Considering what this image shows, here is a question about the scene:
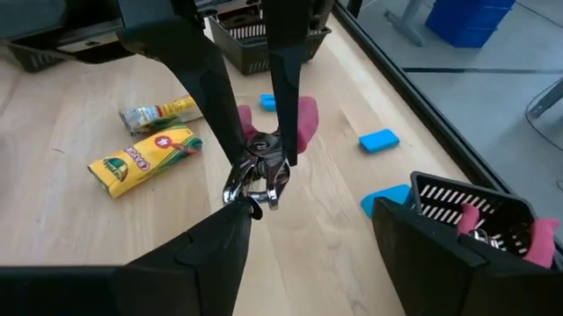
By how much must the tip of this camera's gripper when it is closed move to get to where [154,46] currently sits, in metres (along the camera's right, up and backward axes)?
(-0.065, 0.066, -0.010)

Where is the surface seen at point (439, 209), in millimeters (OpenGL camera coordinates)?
(142, -45, -260)

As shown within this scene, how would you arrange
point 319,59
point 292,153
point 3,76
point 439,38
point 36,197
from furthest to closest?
point 439,38 > point 319,59 > point 3,76 > point 36,197 > point 292,153

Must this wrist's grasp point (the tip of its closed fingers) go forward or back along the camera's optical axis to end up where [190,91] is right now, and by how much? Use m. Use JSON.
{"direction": "forward", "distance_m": 0.022}

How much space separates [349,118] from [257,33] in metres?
0.215

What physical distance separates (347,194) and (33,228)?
270mm

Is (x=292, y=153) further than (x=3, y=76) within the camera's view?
No

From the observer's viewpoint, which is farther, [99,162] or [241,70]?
[241,70]

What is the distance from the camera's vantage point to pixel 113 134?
0.294 m

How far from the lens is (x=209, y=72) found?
13.0cm

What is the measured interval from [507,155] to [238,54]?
2.099 metres

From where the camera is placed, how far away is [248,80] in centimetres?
39.8

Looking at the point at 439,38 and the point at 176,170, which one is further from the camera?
the point at 439,38

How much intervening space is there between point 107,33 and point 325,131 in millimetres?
263

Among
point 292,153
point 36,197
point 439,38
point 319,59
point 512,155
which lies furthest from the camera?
point 439,38

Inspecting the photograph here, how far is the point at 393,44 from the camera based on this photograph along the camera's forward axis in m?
2.665

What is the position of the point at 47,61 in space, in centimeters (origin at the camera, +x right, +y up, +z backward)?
(-27.7, 11.6, -33.3)

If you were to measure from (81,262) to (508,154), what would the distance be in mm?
2295

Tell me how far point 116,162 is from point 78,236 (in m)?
0.065

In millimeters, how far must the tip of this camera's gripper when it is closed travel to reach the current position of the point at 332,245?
159

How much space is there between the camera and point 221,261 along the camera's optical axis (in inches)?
2.88

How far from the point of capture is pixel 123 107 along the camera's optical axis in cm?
32.3

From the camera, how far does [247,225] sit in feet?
0.326

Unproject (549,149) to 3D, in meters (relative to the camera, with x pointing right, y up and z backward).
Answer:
(1.832, 0.073, -1.955)

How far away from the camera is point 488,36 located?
9.155 feet

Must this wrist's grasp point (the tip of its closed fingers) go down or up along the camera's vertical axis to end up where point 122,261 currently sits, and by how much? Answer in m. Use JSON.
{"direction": "down", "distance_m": 0.058}

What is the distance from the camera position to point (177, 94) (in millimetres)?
352
